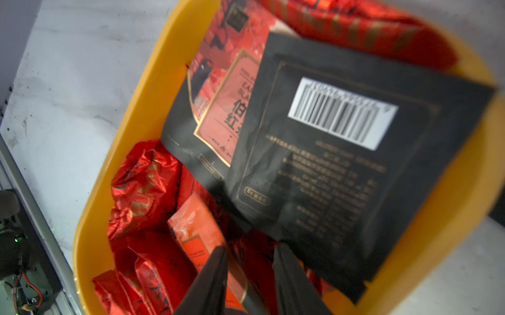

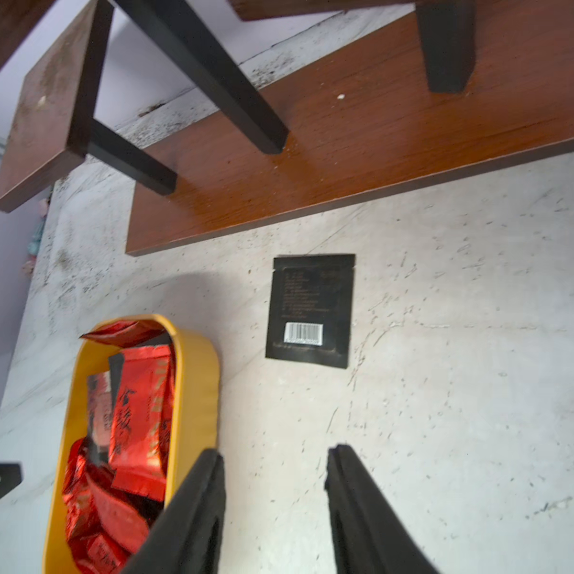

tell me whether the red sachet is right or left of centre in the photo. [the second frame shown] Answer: Left.
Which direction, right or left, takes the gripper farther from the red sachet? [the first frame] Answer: Right.
